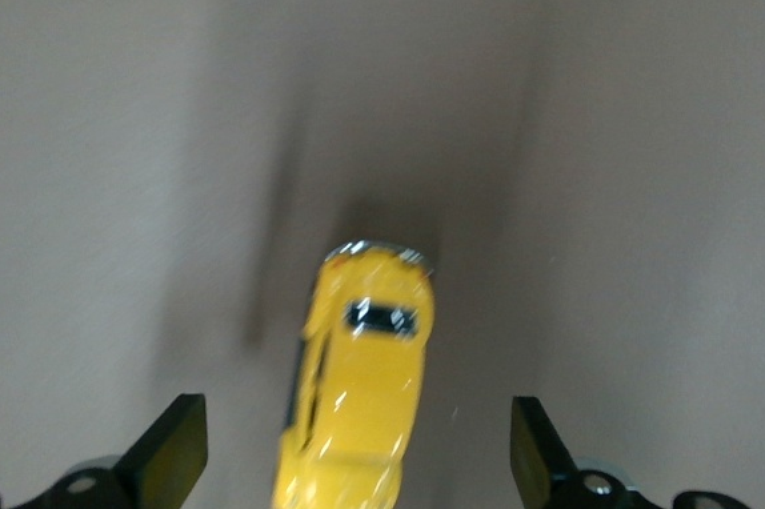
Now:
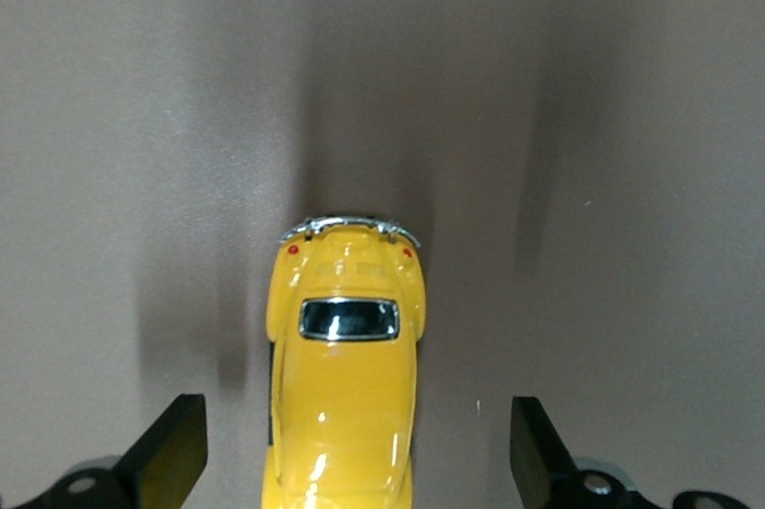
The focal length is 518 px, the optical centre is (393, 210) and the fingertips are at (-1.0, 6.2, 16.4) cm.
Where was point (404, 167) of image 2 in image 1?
[423, 212]
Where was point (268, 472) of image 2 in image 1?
[287, 448]
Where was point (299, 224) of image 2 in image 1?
[339, 247]
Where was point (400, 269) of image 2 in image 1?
[418, 287]
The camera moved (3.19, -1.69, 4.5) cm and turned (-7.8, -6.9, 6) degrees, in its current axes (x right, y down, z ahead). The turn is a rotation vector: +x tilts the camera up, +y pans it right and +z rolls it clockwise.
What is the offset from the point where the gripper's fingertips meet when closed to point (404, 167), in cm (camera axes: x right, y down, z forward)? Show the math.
In image 1: (423, 212)
Lens distortion: small
Without the rotation = (423, 212) rotated by (7.8, 6.9, -6) degrees = (483, 134)
Parallax in x = 483 - 404 = 79 px
Pixels from centre = 483 - 393 = 90 px
Depth = (focal length * move right - pixels from centre * move ahead) / parallax = (518 * 3.19 - 90 * 4.5) / 79 = (1652.42 - 405) / 79 = 1247.42 / 79 = 15.8 cm
Right of the camera = (x - centre x) * depth / focal length = (404 - 393) * 15.8 / 518 = 0.3 cm
Down from the camera = (y - centre y) * depth / focal length = (167 - 210) * 15.8 / 518 = -1.3 cm
From the fingertips = (right, down, depth) - fingertips = (0.3, -1.3, 15.8) - (-1.0, 6.2, 16.4) = (1.3, -7.5, -0.6) cm
Would the fingertips close on that exact spot? no
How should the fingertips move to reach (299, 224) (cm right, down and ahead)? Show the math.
In image 1: (339, 247)
Lens distortion: small
Without the rotation = (339, 247) rotated by (7.8, 6.9, -6) degrees = (402, 179)
Parallax in x = 402 - 299 = 103 px
Pixels from centre = 402 - 393 = 9 px
Depth = (focal length * move right - pixels from centre * move ahead) / parallax = (518 * 3.19 - 9 * 4.5) / 103 = (1652.42 - 40.5) / 103 = 1611.92 / 103 = 15.6 cm
Right of the camera = (x - centre x) * depth / focal length = (299 - 393) * 15.6 / 518 = -2.8 cm
Down from the camera = (y - centre y) * depth / focal length = (224 - 210) * 15.6 / 518 = 0.4 cm
From the fingertips = (right, down, depth) - fingertips = (-2.8, 0.4, 15.6) - (-1.0, 6.2, 16.4) = (-1.8, -5.8, -0.8) cm
Would the fingertips close on that exact spot? no
